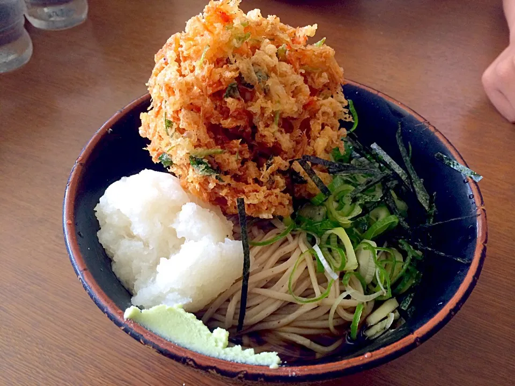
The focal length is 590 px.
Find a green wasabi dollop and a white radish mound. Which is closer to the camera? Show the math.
Green wasabi dollop: pixel (196, 334), depth ≈ 23.2 cm
White radish mound: pixel (167, 242), depth ≈ 27.3 cm
Compare the depths: 23.2 < 27.3
Closer: green wasabi dollop
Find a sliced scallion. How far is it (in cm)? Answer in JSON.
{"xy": [356, 321], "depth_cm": 26.5}
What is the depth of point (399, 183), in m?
0.300
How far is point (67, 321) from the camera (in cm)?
29.3
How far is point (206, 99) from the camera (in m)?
0.256
